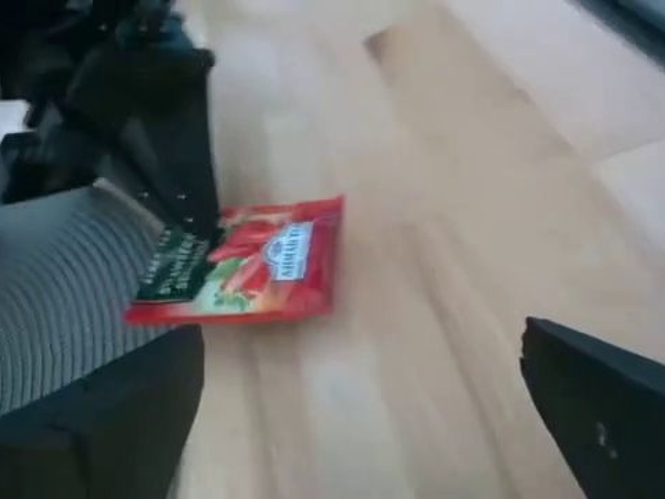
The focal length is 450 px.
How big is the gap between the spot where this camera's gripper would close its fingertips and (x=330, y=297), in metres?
0.04

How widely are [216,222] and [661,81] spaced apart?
0.17 m

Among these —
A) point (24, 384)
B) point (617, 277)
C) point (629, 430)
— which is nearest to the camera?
point (629, 430)

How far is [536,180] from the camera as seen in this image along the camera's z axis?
0.16m

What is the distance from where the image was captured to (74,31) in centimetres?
16.2

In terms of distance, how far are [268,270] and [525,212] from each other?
0.294 ft

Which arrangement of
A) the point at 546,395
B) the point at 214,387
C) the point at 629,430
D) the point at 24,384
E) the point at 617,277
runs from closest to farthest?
the point at 629,430, the point at 546,395, the point at 617,277, the point at 214,387, the point at 24,384

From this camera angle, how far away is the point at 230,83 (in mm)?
263

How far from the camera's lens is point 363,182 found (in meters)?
0.18

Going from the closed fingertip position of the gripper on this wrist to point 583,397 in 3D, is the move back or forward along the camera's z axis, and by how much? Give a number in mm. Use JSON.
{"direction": "back", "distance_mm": 24}

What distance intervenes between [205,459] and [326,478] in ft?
0.14

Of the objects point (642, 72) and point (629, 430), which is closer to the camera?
point (629, 430)

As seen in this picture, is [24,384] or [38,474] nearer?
[38,474]

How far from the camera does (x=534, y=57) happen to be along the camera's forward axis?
191mm

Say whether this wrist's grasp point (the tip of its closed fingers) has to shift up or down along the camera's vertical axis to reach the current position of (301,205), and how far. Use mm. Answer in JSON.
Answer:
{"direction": "up", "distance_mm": 38}

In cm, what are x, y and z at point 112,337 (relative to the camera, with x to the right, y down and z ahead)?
(-9.1, 3.7, 18.2)

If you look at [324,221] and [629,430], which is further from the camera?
[324,221]

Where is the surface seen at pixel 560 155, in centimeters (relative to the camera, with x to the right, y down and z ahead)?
(8.0, -3.3, 16.0)

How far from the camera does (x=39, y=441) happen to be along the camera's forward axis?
0.05 m

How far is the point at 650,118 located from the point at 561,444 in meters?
0.12

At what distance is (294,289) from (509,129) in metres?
0.10

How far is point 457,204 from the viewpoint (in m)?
0.16

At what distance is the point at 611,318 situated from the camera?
4.93 inches

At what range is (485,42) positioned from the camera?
20.7cm

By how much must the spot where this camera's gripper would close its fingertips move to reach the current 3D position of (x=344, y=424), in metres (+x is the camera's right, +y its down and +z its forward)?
(-0.003, 0.032, 0.023)

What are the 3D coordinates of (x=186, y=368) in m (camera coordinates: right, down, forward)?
(-0.031, 0.025, 0.092)
